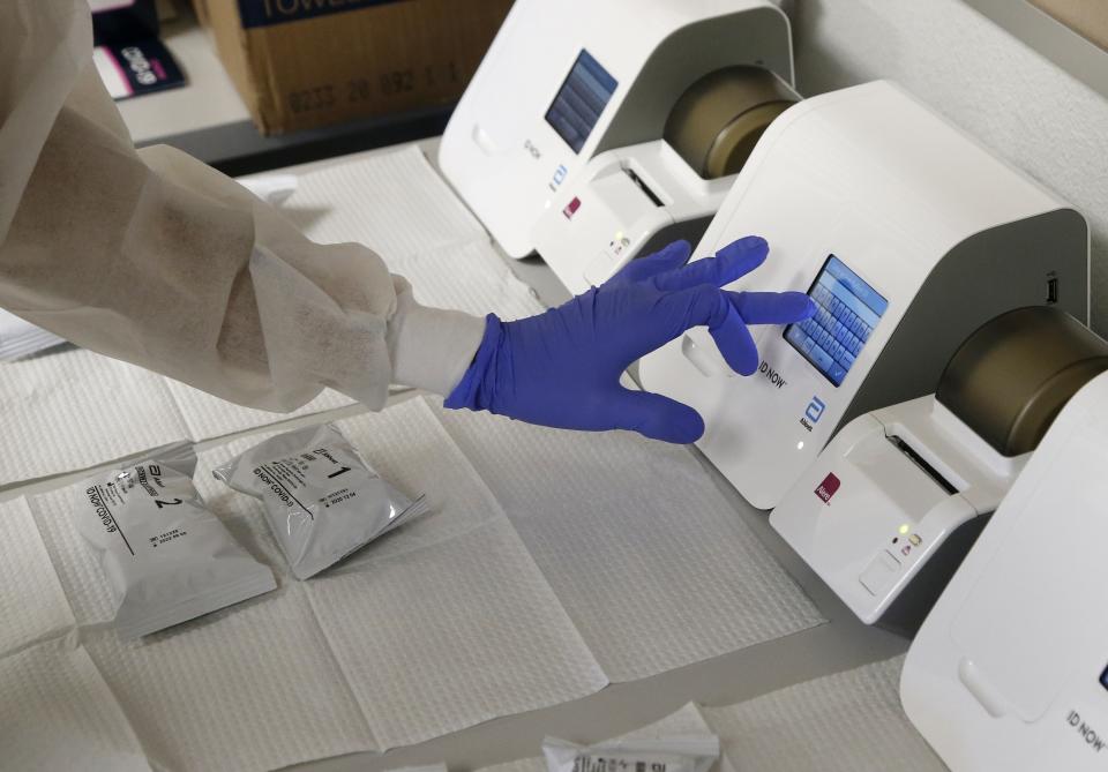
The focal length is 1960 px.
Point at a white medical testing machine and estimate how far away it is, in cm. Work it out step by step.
Pixel: (865, 275)
Edges: (698, 444), (989, 154)
Size in pixels = sqrt((989 - 698)**2 + (444 - 154)**2) = 411 px
Real size ~ 21.6 cm
Depth = focal length * real size / size in pixels = 1960 * 21.6 / 411 = 103.0 cm
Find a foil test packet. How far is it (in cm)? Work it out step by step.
Pixel: (317, 495)
Edges: (232, 461), (391, 527)
Size in pixels = sqrt((391 - 232)**2 + (527 - 461)**2) = 172 px
Real size ~ 9.2 cm
Depth = focal length * real size / size in pixels = 1960 * 9.2 / 172 = 104.8 cm
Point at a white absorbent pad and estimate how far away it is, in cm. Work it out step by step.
Pixel: (634, 544)
Edges: (440, 409), (776, 637)
Size in pixels = sqrt((776 - 440)**2 + (637 - 409)**2) = 406 px
Real size ~ 21.9 cm
Depth = focal length * real size / size in pixels = 1960 * 21.9 / 406 = 105.7 cm
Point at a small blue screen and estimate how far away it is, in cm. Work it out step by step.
Pixel: (837, 320)
Edges: (822, 373), (852, 271)
Size in pixels = sqrt((852 - 822)**2 + (373 - 271)**2) = 106 px
Real size ~ 5.6 cm
Depth = focal length * real size / size in pixels = 1960 * 5.6 / 106 = 103.5 cm
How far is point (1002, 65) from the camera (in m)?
1.118
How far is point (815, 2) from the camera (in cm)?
126.1
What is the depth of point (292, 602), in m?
1.024
